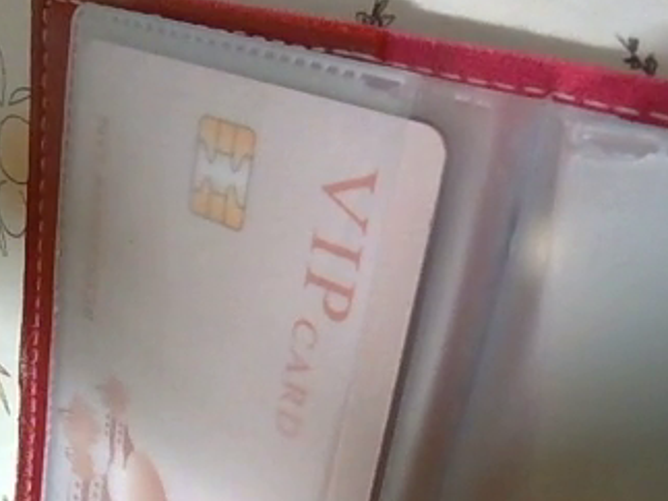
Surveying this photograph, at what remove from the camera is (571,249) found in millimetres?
74

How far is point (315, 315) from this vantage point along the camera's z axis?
0.092 meters

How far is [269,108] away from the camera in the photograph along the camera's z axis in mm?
95

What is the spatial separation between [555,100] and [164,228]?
0.054m

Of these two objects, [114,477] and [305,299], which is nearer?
[305,299]

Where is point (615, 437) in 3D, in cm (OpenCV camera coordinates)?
(2.6, 1.7, 7.2)

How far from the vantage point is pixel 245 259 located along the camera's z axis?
9.9cm

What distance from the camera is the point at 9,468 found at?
0.485 feet

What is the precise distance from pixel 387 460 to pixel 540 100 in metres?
0.041

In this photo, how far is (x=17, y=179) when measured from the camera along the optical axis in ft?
0.446

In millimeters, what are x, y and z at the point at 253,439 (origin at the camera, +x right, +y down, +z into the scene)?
(-10, 24, 100)

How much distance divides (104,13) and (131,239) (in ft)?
0.099

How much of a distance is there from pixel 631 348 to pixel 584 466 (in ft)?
0.041

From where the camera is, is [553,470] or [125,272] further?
[125,272]

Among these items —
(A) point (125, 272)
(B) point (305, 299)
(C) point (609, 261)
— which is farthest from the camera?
(A) point (125, 272)

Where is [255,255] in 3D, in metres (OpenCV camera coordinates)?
(-0.009, 0.001, 0.097)

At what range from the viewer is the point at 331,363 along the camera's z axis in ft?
0.300

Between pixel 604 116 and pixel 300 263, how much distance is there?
37mm

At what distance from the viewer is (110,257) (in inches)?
4.55

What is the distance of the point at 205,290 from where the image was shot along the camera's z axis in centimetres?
10.3

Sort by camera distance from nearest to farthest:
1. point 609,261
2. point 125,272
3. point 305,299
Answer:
point 609,261 < point 305,299 < point 125,272

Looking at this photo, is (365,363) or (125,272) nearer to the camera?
(365,363)
